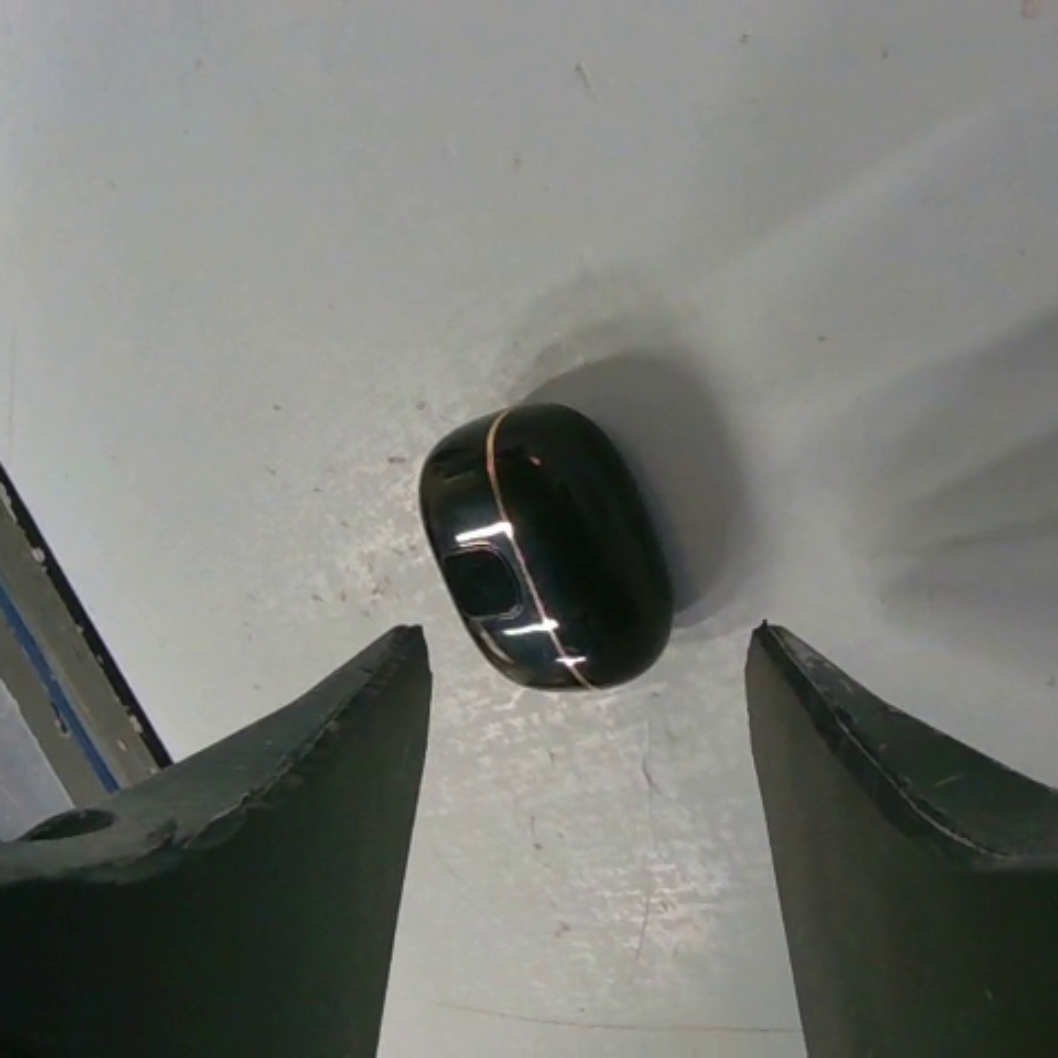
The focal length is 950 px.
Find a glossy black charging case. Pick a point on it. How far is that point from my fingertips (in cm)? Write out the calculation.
Where the fingertips would meet: pixel (588, 642), depth ≈ 14.9 cm
Glossy black charging case: pixel (534, 516), depth ≈ 15.8 cm
Ahead = object depth - fingertip depth = 15.8 - 14.9 = 0.9 cm
Right of the fingertips ≈ -0.9 cm
Down from the fingertips ≈ -2.0 cm
Total distance = √(ahead² + right² + down²) = √(0.9² + (-0.9)² + (-2.0)²) = 2.4 cm
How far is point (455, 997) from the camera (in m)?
0.296
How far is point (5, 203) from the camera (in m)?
0.276
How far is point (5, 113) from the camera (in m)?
0.256
